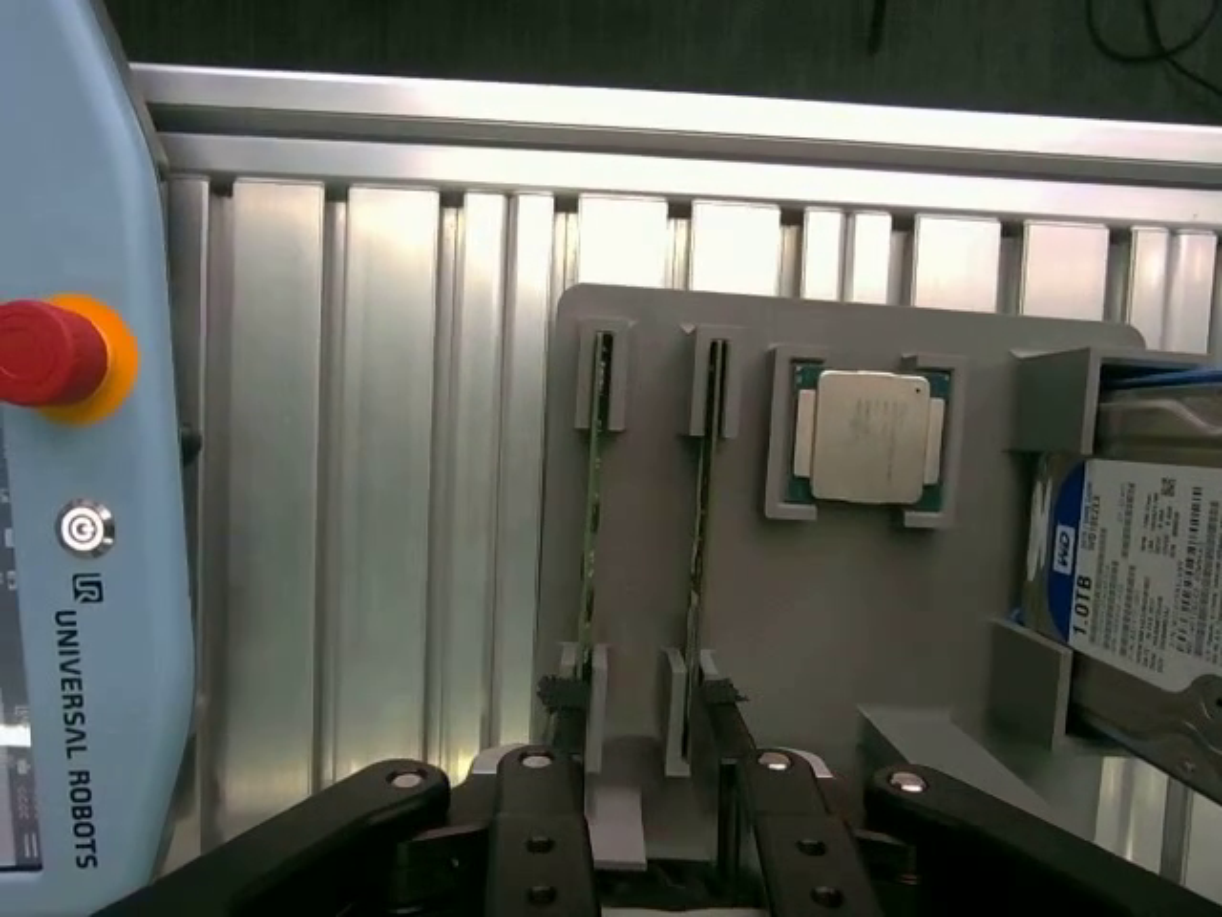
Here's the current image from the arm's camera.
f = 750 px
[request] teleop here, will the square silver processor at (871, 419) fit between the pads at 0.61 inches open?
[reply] no
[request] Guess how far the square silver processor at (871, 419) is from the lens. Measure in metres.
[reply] The camera is 0.248 metres from the square silver processor at (871, 419).
